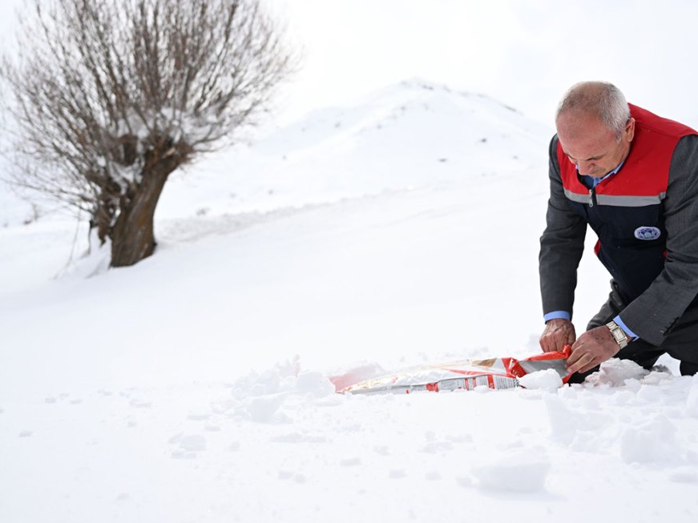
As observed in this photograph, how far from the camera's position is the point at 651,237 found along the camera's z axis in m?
2.01

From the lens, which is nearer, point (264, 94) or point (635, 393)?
point (635, 393)

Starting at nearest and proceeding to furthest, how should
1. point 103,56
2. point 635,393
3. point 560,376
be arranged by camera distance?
point 635,393 < point 560,376 < point 103,56

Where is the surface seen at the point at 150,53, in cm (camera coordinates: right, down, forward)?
(-273, -288, 792)

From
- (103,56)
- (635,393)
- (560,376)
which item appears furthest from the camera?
(103,56)

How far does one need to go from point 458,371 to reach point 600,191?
900 mm

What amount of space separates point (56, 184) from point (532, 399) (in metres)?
8.40

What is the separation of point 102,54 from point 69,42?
1.52ft

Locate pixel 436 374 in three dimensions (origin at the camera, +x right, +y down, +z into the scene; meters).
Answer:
(0.36, 0.46, 2.30)

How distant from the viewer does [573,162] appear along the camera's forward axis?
2.01 meters

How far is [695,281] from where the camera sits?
1.88 metres

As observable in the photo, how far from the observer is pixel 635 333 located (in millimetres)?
1968

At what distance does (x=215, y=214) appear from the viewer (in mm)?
11940

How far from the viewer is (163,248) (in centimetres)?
884

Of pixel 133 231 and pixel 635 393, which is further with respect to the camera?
pixel 133 231

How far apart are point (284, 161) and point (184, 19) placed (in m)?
12.2

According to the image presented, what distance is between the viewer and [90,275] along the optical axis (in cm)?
830

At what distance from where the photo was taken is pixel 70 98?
315 inches

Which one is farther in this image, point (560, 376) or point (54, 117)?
point (54, 117)

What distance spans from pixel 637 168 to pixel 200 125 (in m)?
7.48

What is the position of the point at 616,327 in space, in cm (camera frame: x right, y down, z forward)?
(96, 24, 198)

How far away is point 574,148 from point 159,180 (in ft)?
24.7

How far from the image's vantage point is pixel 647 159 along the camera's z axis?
72.5 inches
